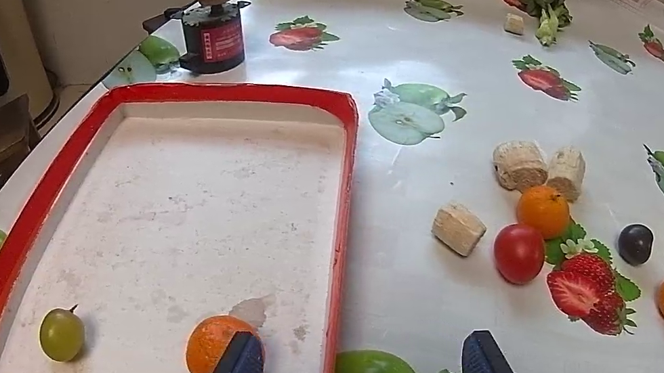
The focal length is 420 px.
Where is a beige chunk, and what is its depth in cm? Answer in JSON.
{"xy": [455, 225], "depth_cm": 23.4}
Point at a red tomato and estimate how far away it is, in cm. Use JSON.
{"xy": [519, 244], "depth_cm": 22.2}
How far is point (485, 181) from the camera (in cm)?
28.8
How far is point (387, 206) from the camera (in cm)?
26.6
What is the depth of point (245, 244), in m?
0.236
